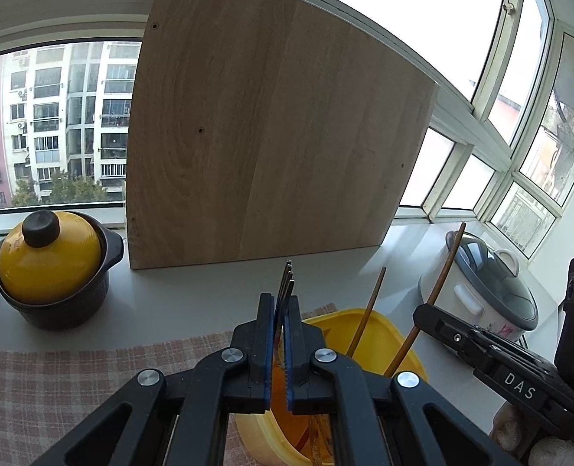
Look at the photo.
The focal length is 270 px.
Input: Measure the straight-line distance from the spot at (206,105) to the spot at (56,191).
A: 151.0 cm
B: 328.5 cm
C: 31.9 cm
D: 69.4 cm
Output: C
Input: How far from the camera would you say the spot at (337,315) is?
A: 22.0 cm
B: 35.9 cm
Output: A
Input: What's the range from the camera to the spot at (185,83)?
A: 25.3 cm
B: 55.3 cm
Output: A
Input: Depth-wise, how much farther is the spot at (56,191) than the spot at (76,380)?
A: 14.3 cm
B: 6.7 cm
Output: A
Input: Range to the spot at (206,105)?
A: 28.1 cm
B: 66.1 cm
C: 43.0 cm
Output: A
